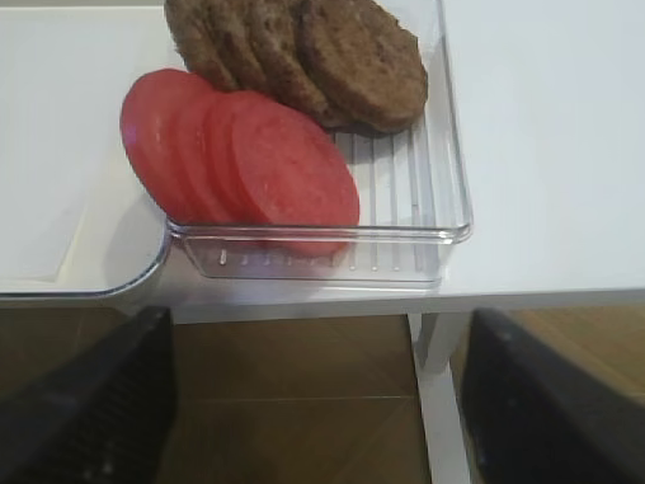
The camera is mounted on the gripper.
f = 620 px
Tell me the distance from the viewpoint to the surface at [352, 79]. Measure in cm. 31.6 centimeters
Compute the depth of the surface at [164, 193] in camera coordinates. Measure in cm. 25.8 centimeters
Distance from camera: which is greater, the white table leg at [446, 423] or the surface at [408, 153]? The white table leg at [446, 423]
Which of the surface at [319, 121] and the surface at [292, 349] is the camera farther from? The surface at [292, 349]
